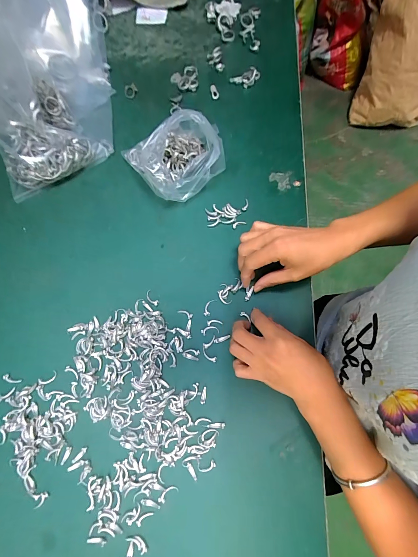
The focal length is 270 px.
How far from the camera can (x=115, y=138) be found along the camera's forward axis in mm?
461

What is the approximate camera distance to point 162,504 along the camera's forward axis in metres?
0.267

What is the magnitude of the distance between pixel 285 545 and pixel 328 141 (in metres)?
1.558

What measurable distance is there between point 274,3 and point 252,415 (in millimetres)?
677

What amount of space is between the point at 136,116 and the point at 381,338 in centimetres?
47.4

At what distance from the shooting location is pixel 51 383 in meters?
0.326

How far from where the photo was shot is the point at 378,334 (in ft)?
0.686

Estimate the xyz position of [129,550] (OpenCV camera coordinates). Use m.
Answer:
(-0.087, 0.300, 0.252)

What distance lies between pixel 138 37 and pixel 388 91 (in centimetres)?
116.7

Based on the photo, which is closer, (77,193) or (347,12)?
(77,193)

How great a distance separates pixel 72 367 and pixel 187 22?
60.4cm

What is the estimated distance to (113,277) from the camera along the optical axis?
0.374 meters

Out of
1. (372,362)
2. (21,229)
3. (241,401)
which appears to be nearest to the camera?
(372,362)

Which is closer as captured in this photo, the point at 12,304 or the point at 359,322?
the point at 359,322

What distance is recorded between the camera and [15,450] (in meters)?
0.300

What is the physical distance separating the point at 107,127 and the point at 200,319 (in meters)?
0.331

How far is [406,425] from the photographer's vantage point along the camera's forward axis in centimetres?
16.1

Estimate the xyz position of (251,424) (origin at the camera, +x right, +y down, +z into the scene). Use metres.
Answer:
(0.051, 0.180, 0.294)

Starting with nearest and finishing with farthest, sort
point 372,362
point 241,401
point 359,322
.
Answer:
1. point 372,362
2. point 359,322
3. point 241,401

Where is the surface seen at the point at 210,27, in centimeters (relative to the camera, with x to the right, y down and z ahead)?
(0.9, -42.1, 54.5)

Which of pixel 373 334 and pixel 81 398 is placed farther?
pixel 81 398

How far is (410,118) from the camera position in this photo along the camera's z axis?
1.333 m

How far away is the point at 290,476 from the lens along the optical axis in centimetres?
27.0
